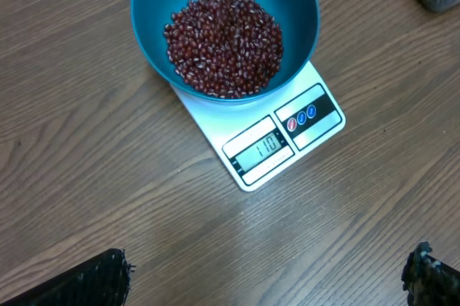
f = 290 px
sideways + vertical offset from gripper axis to the blue bowl seen at (147, 22) Answer: Needs 11.4 centimeters to the left and 7.1 centimeters up to point at the blue bowl seen at (147, 22).
Given the gripper's current pointing direction, how far ahead of the fingertips is the blue bowl seen at (147, 22)? Answer: About 22.6 centimeters, forward only.
After going 41 centimeters forward, am I still short of the white scale seen at (263, 131)? Answer: No
What's the horizontal offset of the white scale seen at (263, 131) from the tool tip in this view? Answer: 0.9 centimeters to the left to line up with the white scale seen at (263, 131).
